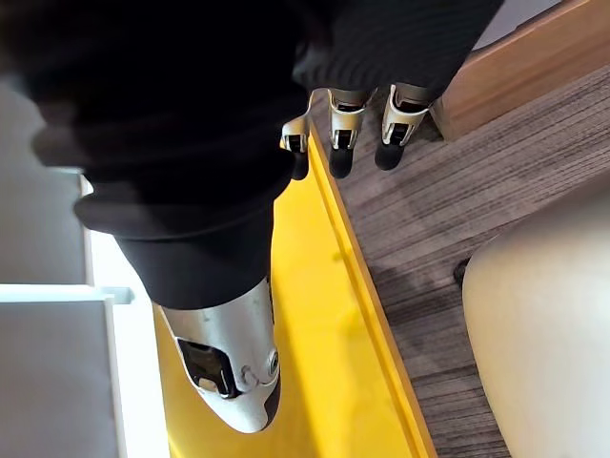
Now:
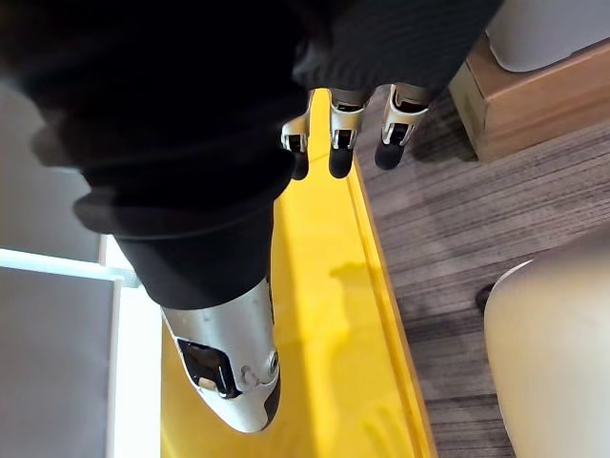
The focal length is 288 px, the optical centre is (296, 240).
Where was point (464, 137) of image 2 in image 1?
[428, 118]
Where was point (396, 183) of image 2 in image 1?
[368, 170]
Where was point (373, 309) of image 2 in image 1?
[352, 302]
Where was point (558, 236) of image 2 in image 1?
[525, 205]
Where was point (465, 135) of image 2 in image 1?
[429, 116]
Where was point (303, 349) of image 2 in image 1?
[292, 348]
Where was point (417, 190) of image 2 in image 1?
[389, 175]
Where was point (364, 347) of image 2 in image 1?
[348, 339]
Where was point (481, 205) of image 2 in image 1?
[451, 183]
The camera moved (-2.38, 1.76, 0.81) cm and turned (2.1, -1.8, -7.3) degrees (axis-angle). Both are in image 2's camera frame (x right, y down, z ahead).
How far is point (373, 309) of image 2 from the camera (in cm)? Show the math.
Same point in image 1: (352, 302)
Lens distortion: small
Without the rotation = (352, 302) rotated by (-2.1, 1.8, 7.3) degrees = (353, 321)
Shift in x = 353 - 373 = -20 px
Pixels from centre = 353 - 296 = 57 px
Depth = (focal length * move right - pixels from centre * move ahead) / shift = (288 * (-2.38) - 57 * 0.81) / (-20) = (-685.44 - 46.17) / (-20) = -731.61 / (-20) = 36.6 cm
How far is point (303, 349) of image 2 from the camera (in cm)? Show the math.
Same point in image 1: (292, 348)
Lens distortion: small
Without the rotation = (292, 348) rotated by (-2.1, 1.8, 7.3) degrees = (286, 359)
Shift in x = 286 - 303 = -17 px
Pixels from centre = 286 - 296 = -10 px
Depth = (focal length * move right - pixels from centre * move ahead) / shift = (288 * (-2.38) - (-10) * 0.81) / (-17) = (-685.44 - (-8.1)) / (-17) = -677.34 / (-17) = 39.8 cm
